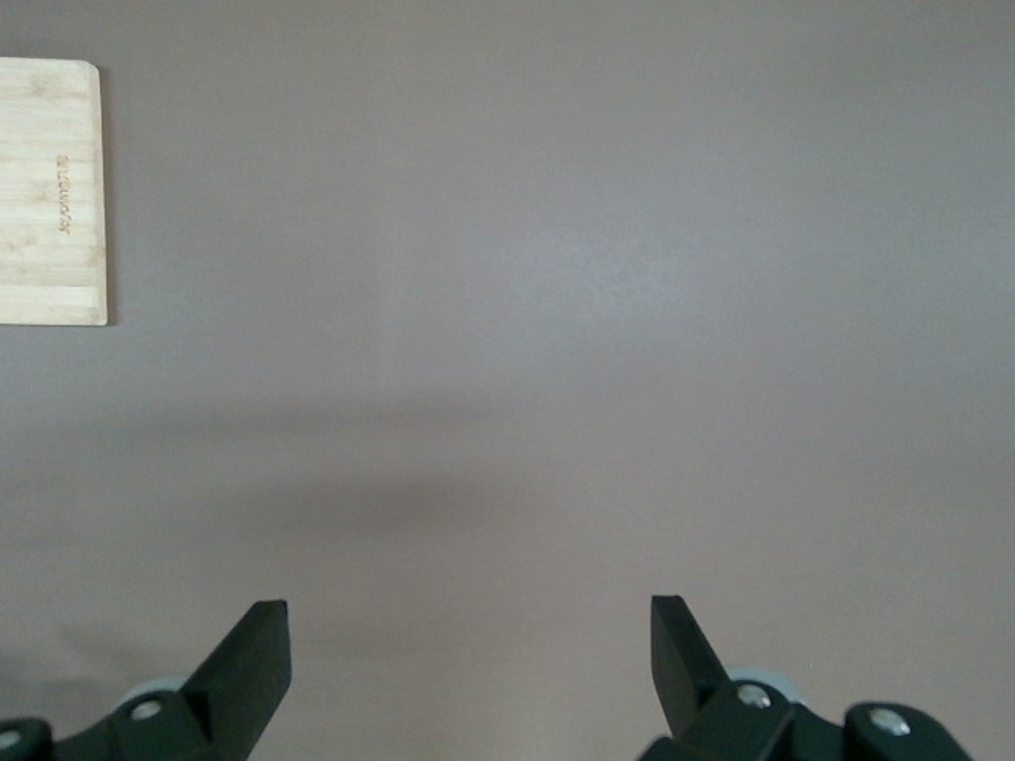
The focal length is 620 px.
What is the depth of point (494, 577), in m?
0.617
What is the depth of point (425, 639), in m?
0.623
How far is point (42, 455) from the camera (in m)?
0.600
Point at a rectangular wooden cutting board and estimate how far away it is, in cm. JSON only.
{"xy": [51, 114], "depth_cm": 55.7}
